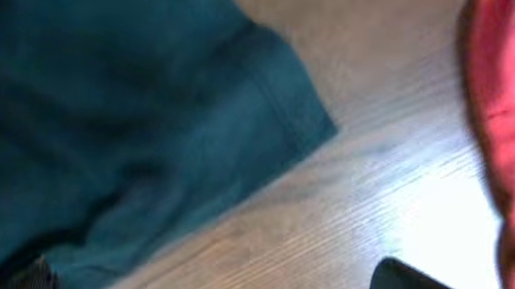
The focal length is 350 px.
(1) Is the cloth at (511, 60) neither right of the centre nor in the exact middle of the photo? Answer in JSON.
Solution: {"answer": "no"}
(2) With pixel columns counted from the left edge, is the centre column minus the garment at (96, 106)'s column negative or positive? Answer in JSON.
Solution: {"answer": "positive"}
